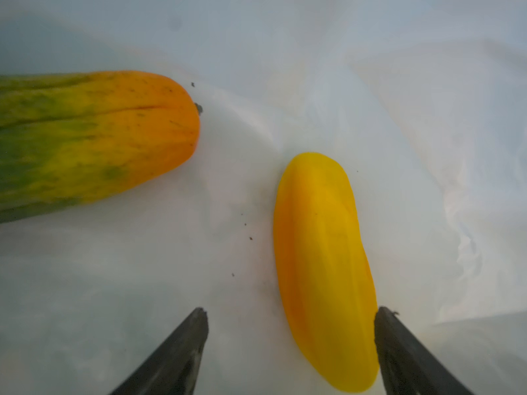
Q: What translation, sideways and vertical only, points the jaws at the green-to-orange fruit located at (62,139)?
[A] right: 80 mm, down: 68 mm
[B] left: 80 mm, down: 68 mm
[C] right: 80 mm, up: 68 mm
[D] left: 80 mm, up: 68 mm
A: D
Q: Along the approach direction, how far is the green-to-orange fruit located at (62,139) past the fingertips?
[A] 17 mm
[B] 30 mm
A: A
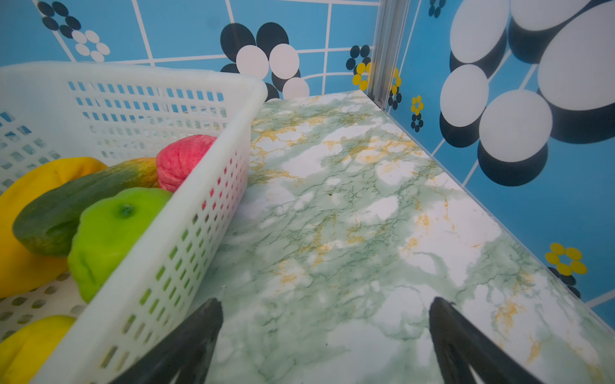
Q: What translation, sideways and vertical only, points the jaws at the white perforated basket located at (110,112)?
[A] left: 221 mm, down: 51 mm
[B] left: 221 mm, up: 51 mm
[C] right: 221 mm, down: 51 mm
[D] right: 221 mm, up: 51 mm
A: B
Q: Along the approach direction, how far is the green fruit located at (116,219) past the fingertips?
[A] 90 mm
[B] 51 mm
A: B
